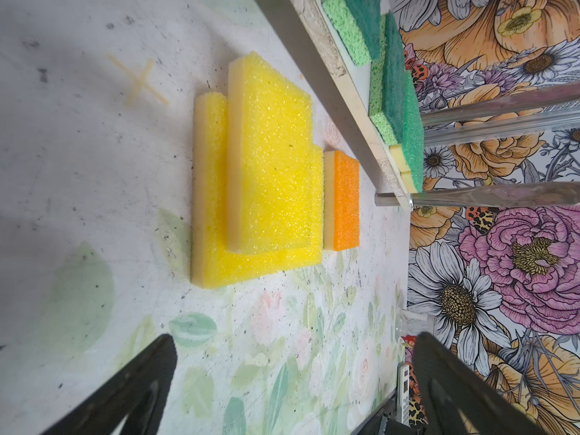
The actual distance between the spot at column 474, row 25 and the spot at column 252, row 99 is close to 63.9 cm.
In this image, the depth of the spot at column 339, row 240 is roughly 30.0 cm.
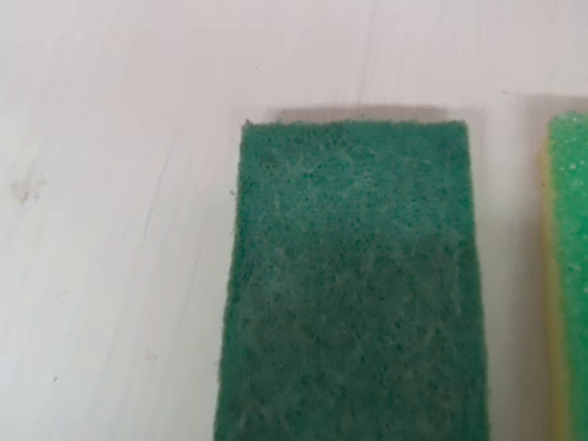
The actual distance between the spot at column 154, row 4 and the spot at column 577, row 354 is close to 19.1 cm.
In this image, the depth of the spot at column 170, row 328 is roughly 17.8 cm.
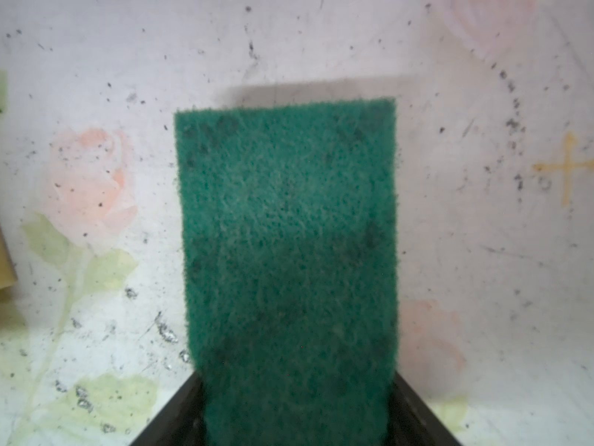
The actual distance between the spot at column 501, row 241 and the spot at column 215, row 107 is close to 13.0 cm.
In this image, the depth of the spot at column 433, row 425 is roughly 6.2 cm.
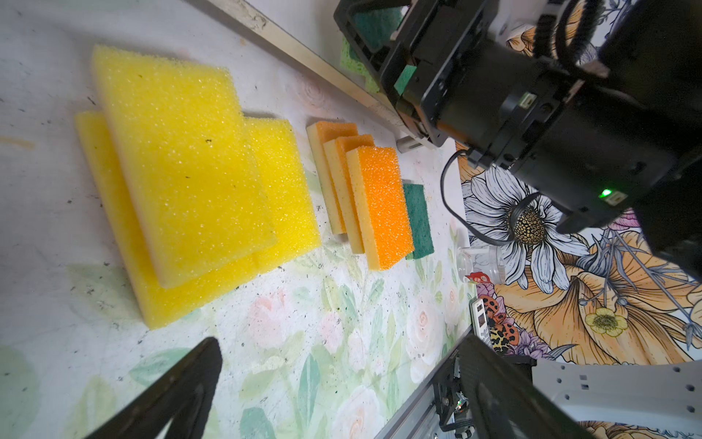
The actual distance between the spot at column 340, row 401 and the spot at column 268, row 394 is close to 9.3 cm.
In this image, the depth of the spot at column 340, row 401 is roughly 25.5 cm.
